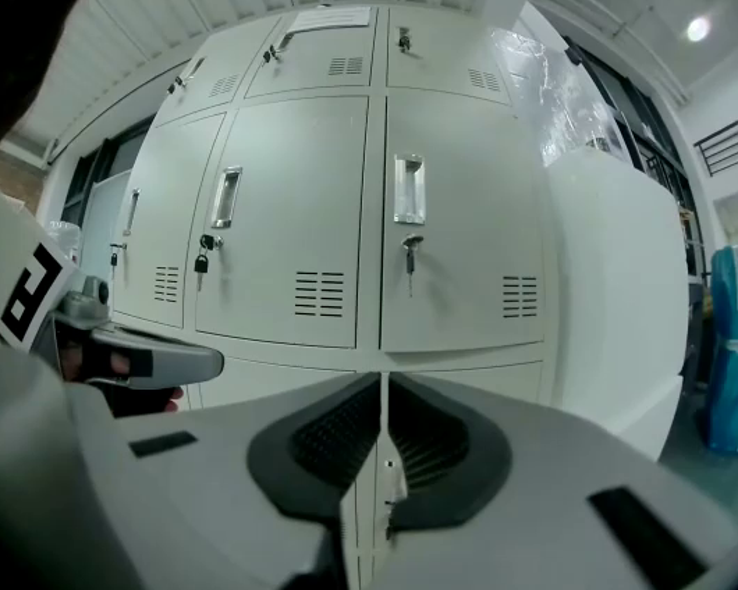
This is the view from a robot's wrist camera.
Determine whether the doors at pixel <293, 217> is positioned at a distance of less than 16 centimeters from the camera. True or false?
false
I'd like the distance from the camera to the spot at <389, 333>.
From the lens, the spot at <389, 333> is about 26.2 centimeters away.
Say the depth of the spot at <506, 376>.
The estimated depth of the spot at <506, 376> from the camera is 27.2 centimeters.
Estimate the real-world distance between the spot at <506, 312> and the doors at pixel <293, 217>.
A string stretched from the spot at <506, 312> to the doors at pixel <293, 217> would measure 33.4 centimeters.
